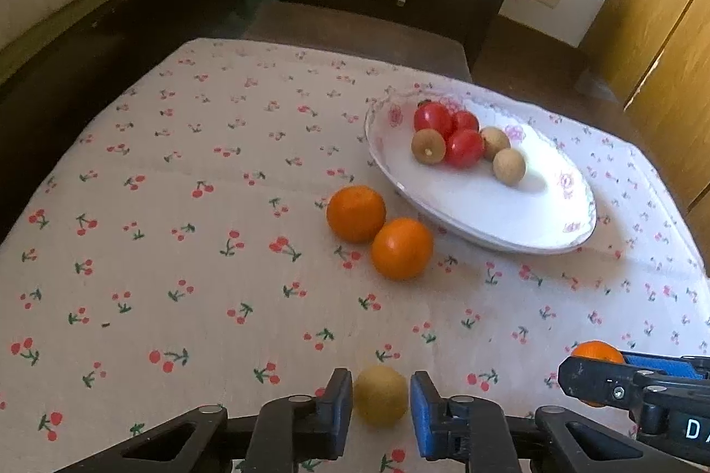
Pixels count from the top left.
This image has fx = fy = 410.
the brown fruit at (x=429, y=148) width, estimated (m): 0.025
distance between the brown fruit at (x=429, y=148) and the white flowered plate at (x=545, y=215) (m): 0.102
